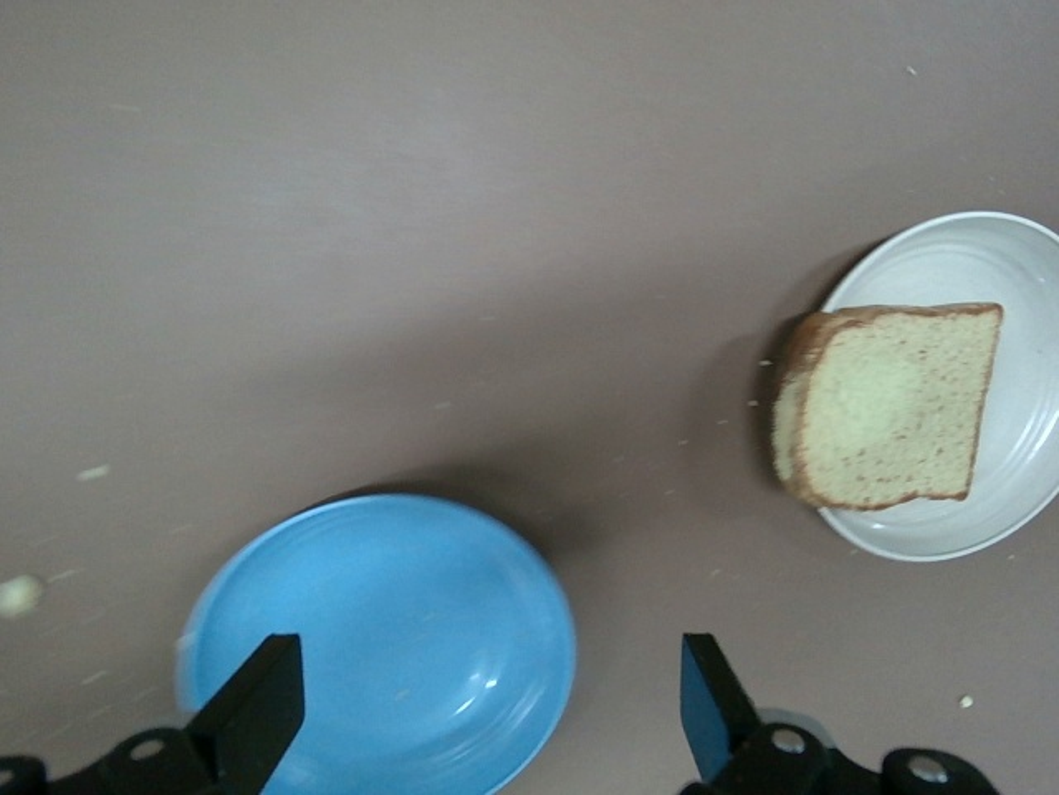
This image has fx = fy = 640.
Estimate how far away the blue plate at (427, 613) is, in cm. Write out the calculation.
True size ≈ 20.0 cm
Opposite edges: (182, 645), (575, 645)
Size in pixels = 575 - 182 = 393 px
Depth = focal length · true size / size in pixels = 640 · 20.0 / 393 = 32.6 cm
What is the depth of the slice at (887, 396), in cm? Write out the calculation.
True size ≈ 10.9 cm
Opposite edges: (887, 307), (887, 505)
Size in pixels = 505 - 307 = 198 px
Depth = focal length · true size / size in pixels = 640 · 10.9 / 198 = 35.2 cm
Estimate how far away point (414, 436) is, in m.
0.336
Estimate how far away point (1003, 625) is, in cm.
42.7
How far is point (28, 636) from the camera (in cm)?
32.6
